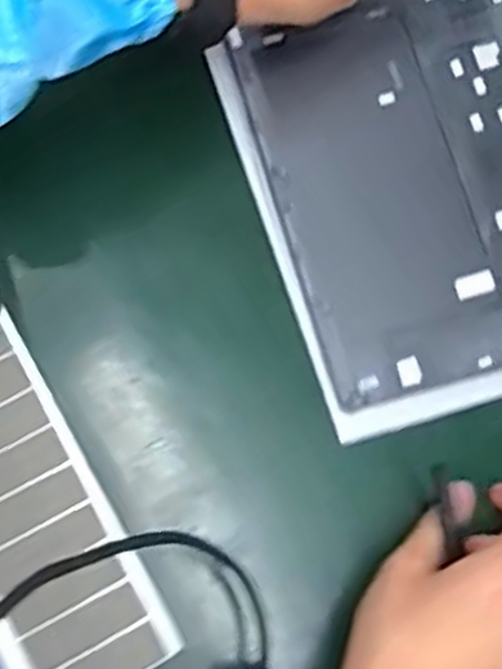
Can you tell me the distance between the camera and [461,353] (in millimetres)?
491

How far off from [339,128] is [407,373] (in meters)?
0.143

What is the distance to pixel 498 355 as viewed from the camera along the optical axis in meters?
0.492

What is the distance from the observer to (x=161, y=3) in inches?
16.28

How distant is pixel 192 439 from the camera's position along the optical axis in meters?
0.468

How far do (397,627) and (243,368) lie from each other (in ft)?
0.498

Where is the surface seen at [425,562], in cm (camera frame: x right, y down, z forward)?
(8.1, 10.7, 42.3)

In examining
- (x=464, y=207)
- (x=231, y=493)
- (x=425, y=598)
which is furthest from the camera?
(x=464, y=207)

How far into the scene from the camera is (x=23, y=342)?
46.8 cm

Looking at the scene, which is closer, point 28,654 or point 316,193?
point 28,654

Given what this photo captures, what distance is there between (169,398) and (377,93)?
210 millimetres

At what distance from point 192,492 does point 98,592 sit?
0.225ft

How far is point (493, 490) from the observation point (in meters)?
0.471

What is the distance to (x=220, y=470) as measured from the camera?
0.465 m

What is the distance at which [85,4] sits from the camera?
389 mm

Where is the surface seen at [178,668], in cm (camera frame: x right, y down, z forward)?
(-3.7, 17.1, 45.4)

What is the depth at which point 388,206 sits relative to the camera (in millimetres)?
505

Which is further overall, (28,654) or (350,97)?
(350,97)

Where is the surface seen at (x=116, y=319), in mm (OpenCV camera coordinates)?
(-72, -8, 480)

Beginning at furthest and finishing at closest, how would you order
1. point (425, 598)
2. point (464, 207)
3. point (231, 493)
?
point (464, 207)
point (231, 493)
point (425, 598)

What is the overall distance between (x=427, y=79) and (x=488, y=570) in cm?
27.8

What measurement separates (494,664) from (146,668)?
165 mm
